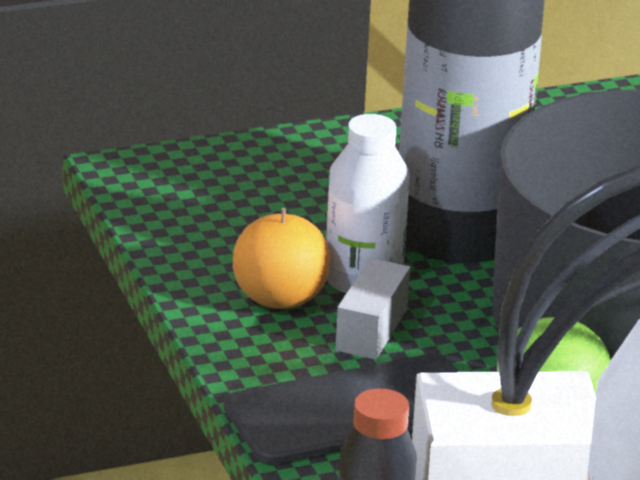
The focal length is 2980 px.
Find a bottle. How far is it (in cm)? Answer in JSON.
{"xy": [366, 201], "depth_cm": 190.8}
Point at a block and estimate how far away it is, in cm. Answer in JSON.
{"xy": [372, 308], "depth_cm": 187.2}
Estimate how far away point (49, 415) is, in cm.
322.6
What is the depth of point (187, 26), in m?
3.041
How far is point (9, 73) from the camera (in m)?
2.995
